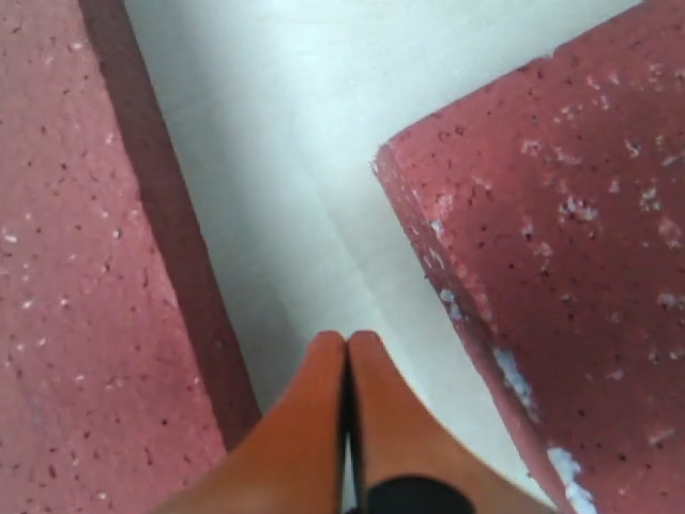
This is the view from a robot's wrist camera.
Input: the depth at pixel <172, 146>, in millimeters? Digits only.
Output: 167
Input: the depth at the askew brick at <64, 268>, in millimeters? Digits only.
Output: 119
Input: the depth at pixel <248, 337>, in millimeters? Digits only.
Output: 170
